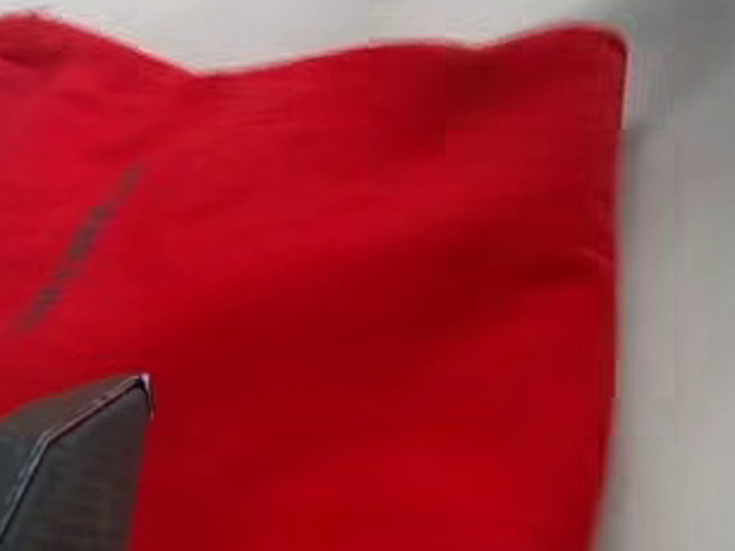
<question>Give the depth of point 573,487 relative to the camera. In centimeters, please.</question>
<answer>15.6 cm.</answer>
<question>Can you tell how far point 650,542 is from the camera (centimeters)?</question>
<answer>14.9 cm.</answer>
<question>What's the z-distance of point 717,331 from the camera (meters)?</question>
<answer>0.178 m.</answer>
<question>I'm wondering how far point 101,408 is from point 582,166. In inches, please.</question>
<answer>5.7 in.</answer>
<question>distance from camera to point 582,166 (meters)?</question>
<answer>0.208 m.</answer>
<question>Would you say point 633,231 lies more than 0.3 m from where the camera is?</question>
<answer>Nope.</answer>
